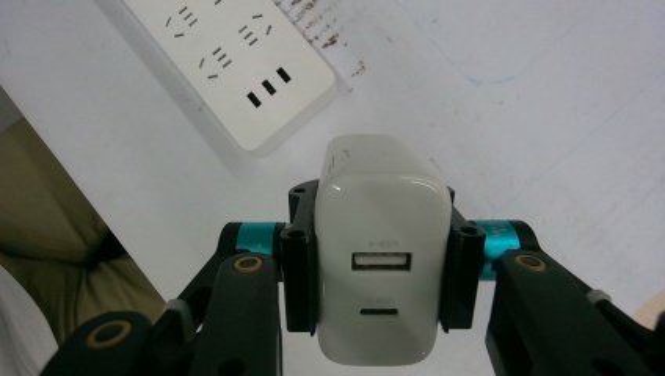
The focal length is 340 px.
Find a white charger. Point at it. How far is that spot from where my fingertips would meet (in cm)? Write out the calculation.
Where the fingertips would meet: pixel (359, 207), depth ≈ 11.2 cm
White charger: pixel (383, 274), depth ≈ 7.9 cm
Ahead = object depth − fingertip depth = 7.9 − 11.2 = -3.3 cm
Right of the fingertips ≈ 0.3 cm
Down from the fingertips ≈ 1.4 cm
Total distance = √(ahead² + right² + down²) = √((-3.3)² + 0.3² + 1.4²) = 3.6 cm
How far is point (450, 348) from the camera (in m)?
0.258
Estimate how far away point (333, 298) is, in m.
0.082
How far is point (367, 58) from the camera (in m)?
0.272
